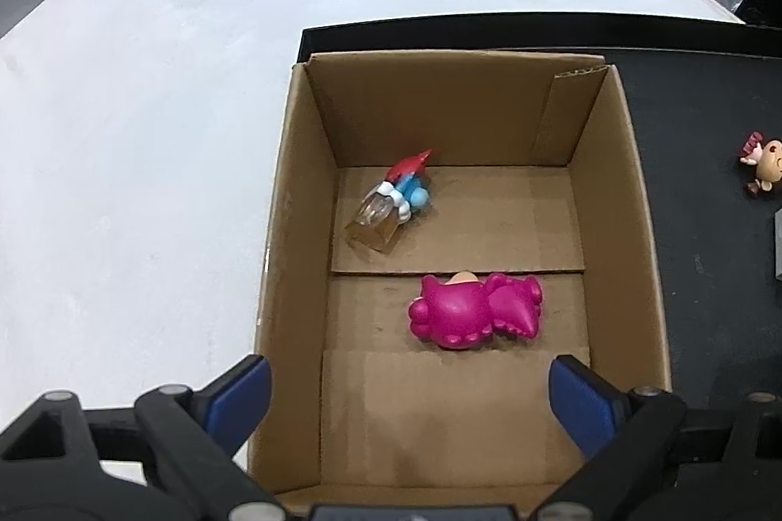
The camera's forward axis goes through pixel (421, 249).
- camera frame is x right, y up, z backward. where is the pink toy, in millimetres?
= (23, -37, -250)
